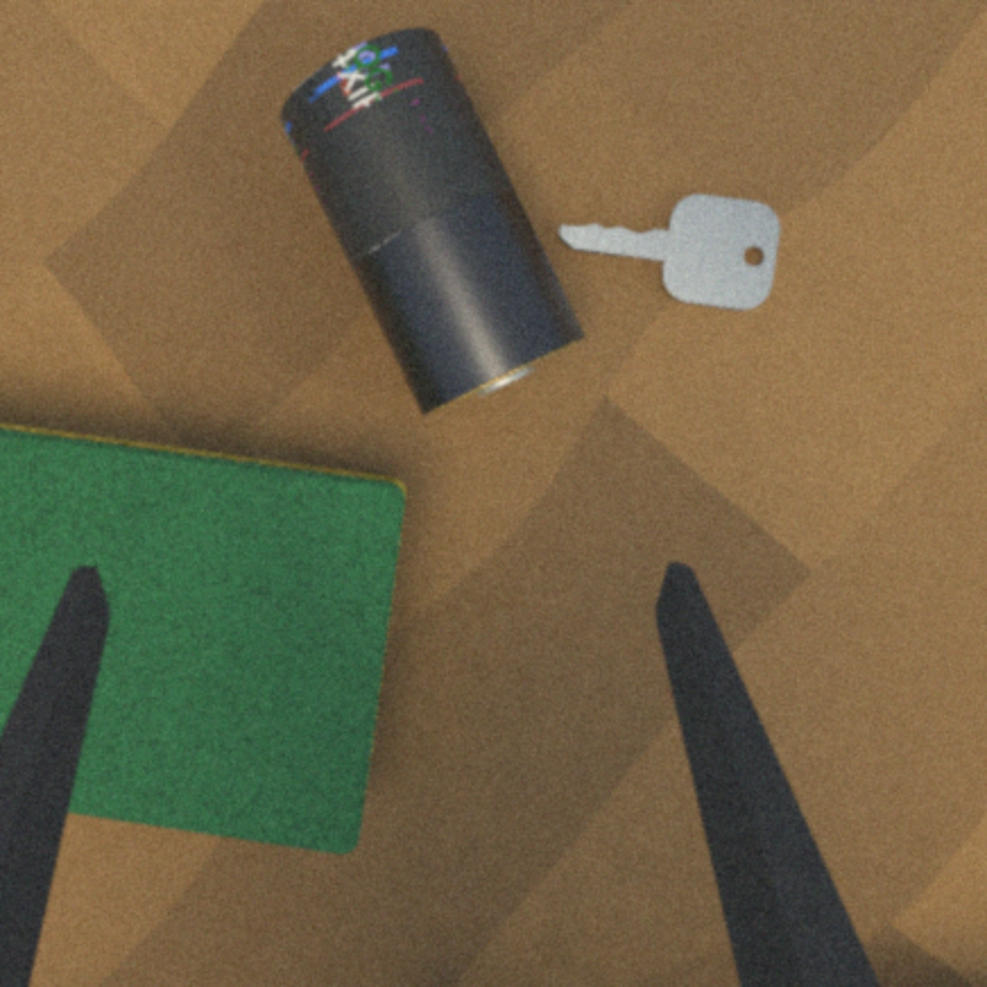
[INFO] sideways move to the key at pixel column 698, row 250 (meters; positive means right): +0.062
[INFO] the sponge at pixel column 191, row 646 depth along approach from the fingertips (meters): 0.024
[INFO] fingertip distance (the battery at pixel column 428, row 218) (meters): 0.070
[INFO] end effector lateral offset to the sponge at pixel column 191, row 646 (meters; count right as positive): -0.033
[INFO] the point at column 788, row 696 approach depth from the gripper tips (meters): 0.031
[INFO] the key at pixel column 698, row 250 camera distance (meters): 0.193
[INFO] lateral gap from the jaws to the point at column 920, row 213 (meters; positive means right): +0.106
